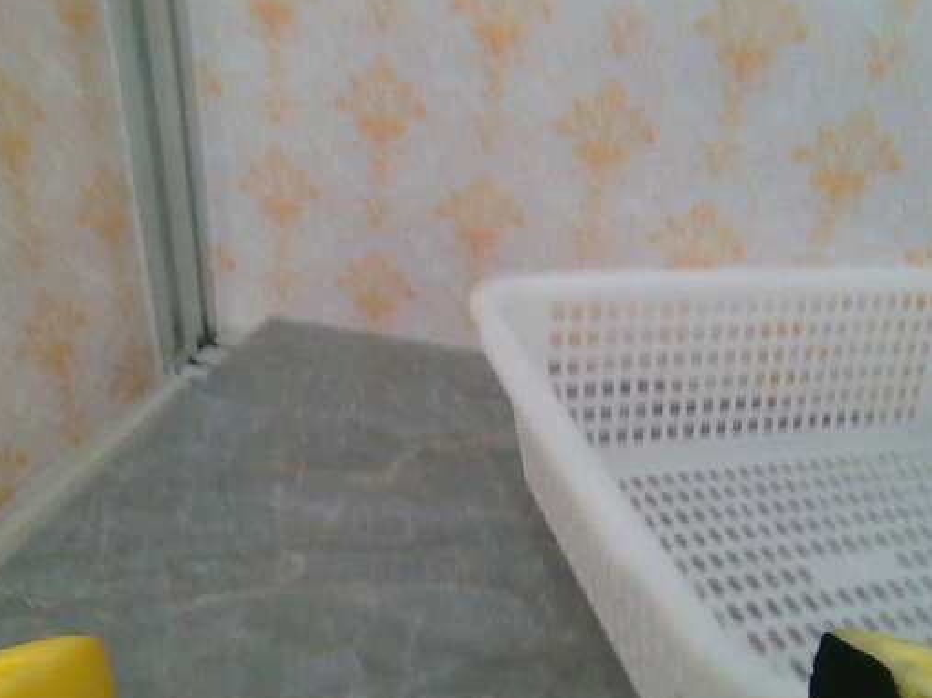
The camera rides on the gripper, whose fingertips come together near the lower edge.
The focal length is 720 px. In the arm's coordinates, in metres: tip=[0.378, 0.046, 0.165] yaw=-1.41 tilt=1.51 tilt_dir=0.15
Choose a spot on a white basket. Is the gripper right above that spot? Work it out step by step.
White basket: at (773, 459)
Where the gripper would land: below the picture
Gap right in the picture ~ 0.197 m
Gap up in the picture ~ 0.282 m
Picture right, in the arm's axes = (cos(yaw), sin(yaw)) = (cos(-1.41), sin(-1.41)) = (0.160, -0.987)
Picture up, in the arm's axes = (-sin(yaw), cos(yaw)) = (0.987, 0.160)
Move = gap right * picture right + gap up * picture up = 0.197 * (0.160, -0.987) + 0.282 * (0.987, 0.160) = (0.310, -0.149) m
Goal = tip + move = (0.378, 0.046) + (0.310, -0.149) = (0.688, -0.103) m
Distance to move = sqrt(0.310**2 + (-0.149)**2) = 0.344 m
Lined up (within 0.02 m)? 0.344 >= 0.02, so no
